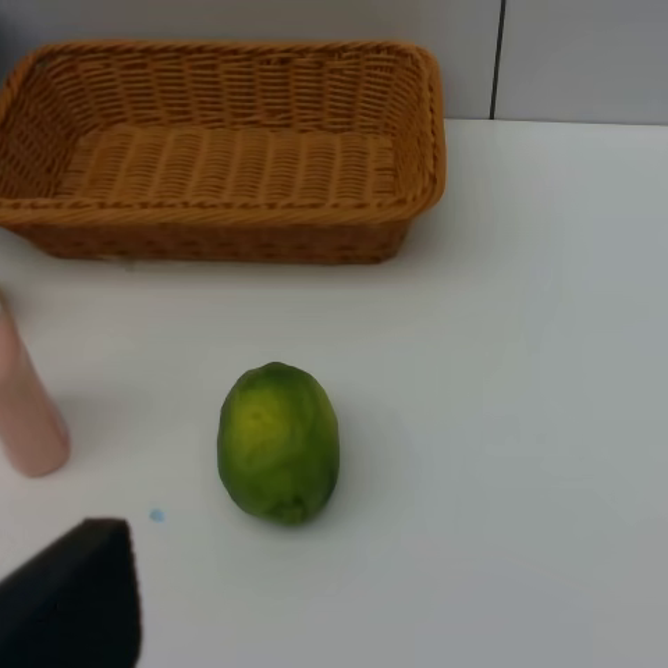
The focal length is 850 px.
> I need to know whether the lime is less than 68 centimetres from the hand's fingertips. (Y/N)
Y
